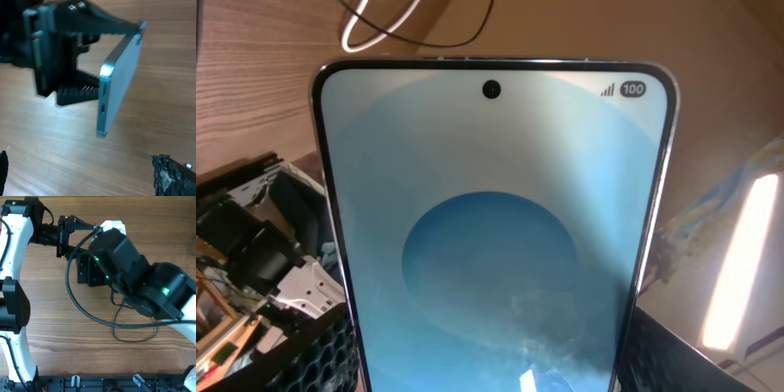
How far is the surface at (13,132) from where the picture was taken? 518 mm.
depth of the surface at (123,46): 149 mm.
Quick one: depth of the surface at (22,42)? 190 mm.
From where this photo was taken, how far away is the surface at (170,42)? 481 mm.
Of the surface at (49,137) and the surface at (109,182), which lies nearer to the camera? The surface at (109,182).
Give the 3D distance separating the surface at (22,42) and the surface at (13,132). 407 mm.
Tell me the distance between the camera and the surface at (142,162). 408 mm.
